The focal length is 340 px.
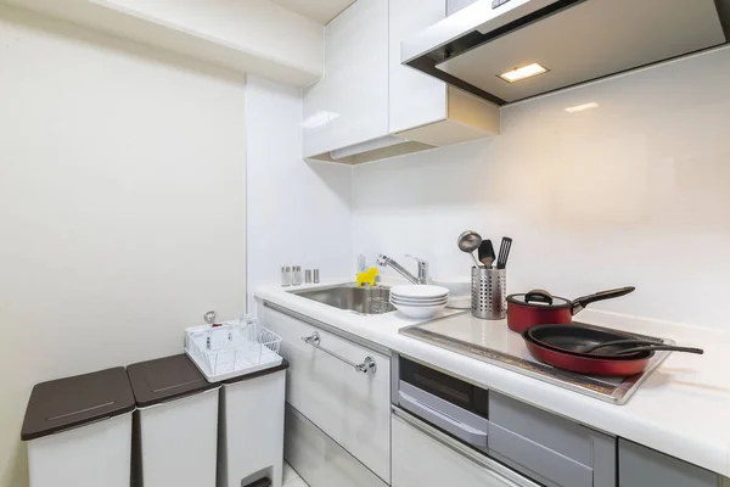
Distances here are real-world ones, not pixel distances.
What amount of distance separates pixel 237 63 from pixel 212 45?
180 mm

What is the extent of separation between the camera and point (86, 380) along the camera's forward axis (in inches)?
51.8

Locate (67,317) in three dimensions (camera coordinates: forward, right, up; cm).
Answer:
(136, -119, -29)

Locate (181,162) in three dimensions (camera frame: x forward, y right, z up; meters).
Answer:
(1.61, -0.87, 0.38)

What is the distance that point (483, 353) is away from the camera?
2.74ft

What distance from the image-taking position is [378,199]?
2.00 meters

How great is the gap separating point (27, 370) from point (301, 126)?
163 cm

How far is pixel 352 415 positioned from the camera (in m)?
1.20

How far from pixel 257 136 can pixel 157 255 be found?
0.78 metres

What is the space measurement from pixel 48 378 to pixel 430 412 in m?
1.47

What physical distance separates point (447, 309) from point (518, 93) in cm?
86

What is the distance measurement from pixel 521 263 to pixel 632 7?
2.81 ft

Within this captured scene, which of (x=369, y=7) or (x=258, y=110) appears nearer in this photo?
(x=369, y=7)

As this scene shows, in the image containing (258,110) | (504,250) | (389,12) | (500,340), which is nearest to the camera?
(500,340)

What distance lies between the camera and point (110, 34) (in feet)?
4.71

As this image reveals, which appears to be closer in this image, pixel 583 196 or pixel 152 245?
pixel 583 196

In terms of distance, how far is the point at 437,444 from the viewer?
2.92 feet

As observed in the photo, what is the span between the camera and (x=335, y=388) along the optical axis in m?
1.27

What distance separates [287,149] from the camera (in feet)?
6.35

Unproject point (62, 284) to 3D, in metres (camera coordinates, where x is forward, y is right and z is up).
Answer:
(1.35, -1.20, -0.16)

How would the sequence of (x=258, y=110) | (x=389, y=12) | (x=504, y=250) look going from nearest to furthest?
(x=504, y=250) < (x=389, y=12) < (x=258, y=110)

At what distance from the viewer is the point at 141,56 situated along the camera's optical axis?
1.50 metres
